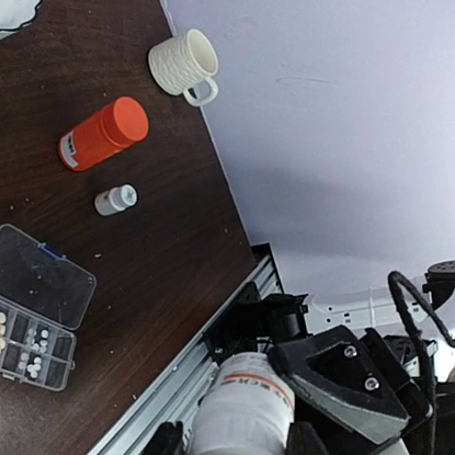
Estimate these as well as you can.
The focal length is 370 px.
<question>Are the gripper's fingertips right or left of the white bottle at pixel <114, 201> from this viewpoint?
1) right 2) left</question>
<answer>1</answer>
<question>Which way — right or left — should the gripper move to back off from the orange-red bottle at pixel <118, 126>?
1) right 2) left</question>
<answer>1</answer>
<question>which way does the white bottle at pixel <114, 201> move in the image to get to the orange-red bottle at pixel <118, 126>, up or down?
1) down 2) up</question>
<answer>2</answer>
